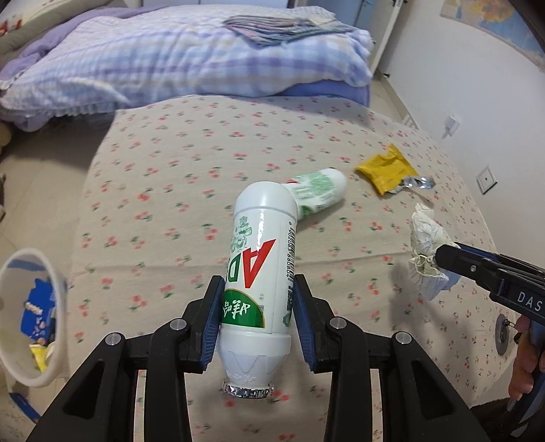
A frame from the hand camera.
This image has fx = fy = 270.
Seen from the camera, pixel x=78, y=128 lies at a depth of 27.0 in.
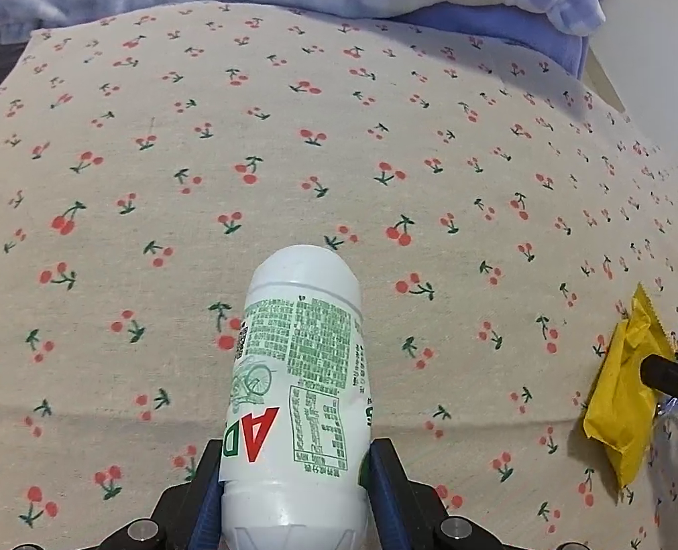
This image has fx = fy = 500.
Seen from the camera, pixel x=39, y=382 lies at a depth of 4.8 in.
